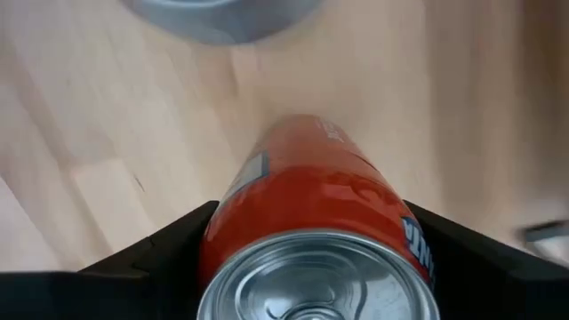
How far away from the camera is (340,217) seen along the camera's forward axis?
0.068 meters

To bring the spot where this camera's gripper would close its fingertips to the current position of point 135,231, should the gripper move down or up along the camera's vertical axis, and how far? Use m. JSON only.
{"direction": "down", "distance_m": 0.033}

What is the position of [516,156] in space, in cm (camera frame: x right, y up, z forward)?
(14.2, 0.4, 17.5)

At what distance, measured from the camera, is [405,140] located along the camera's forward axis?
17.5 centimetres

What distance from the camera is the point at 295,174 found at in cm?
7.7

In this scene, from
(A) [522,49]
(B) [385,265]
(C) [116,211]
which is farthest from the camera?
(C) [116,211]

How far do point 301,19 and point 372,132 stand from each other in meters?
0.077

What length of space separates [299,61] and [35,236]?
0.778ft

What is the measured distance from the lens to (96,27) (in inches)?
6.43

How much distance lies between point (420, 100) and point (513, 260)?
4.84 inches

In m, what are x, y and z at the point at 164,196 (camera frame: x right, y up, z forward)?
(-0.083, -0.024, 0.201)

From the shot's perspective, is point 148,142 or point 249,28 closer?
point 249,28

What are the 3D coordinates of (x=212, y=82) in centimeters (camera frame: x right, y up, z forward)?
(-4.1, 4.7, 17.1)

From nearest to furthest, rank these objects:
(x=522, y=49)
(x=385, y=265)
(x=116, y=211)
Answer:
(x=385, y=265)
(x=522, y=49)
(x=116, y=211)

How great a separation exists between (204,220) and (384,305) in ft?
0.181

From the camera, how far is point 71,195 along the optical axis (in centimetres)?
20.6

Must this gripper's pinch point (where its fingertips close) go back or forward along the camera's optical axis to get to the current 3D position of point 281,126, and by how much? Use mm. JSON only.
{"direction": "forward", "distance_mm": 51}

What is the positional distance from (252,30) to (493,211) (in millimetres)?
190

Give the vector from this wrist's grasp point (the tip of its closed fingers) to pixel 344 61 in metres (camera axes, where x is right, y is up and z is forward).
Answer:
(0.024, 0.075, 0.053)

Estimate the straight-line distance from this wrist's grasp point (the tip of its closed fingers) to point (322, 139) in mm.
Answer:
30

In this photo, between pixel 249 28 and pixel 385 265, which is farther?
pixel 249 28

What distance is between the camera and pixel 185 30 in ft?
0.529

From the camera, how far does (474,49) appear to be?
0.155 metres

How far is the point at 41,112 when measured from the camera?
7.26 inches

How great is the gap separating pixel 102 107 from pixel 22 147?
2.72 inches

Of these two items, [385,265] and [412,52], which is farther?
[412,52]

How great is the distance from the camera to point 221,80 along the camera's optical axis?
0.170 meters
